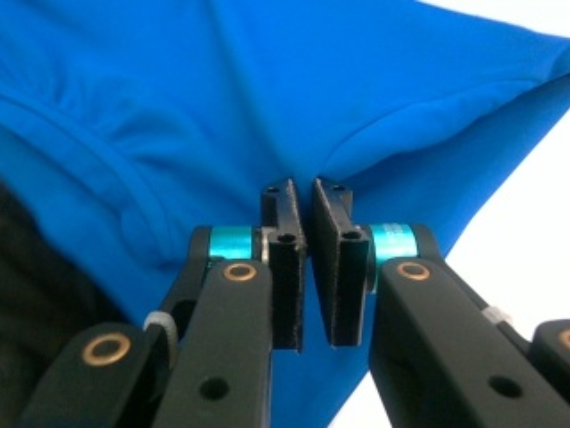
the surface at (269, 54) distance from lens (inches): 6.9
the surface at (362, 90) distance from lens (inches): 6.7
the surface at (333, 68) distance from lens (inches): 6.8
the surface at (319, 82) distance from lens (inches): 6.7
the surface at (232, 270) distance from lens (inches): 2.9
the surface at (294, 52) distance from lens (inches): 6.8
